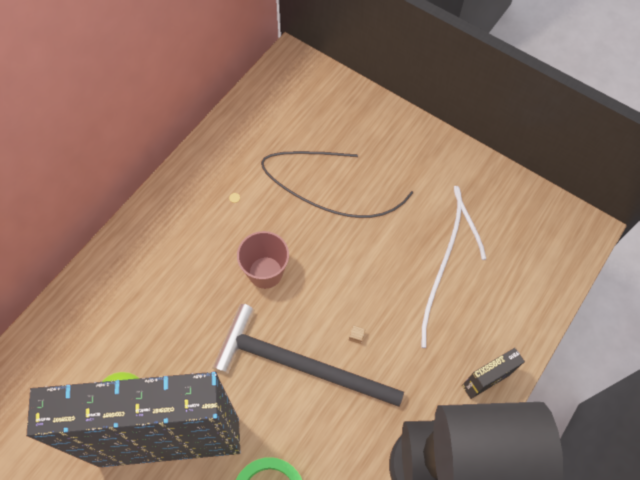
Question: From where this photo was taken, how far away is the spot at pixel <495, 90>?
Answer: 113.2 cm

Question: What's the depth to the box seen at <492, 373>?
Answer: 99.3 cm

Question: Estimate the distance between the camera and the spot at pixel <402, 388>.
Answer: 107.1 cm

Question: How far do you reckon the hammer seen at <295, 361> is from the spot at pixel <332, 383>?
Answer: 6.9 cm

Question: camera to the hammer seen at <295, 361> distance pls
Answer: 106.1 cm

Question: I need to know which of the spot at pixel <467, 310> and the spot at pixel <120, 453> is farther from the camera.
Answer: The spot at pixel <467, 310>

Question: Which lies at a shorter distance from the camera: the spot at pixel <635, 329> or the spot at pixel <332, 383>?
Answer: The spot at pixel <332, 383>

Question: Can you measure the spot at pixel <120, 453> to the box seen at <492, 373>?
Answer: 52.9 cm

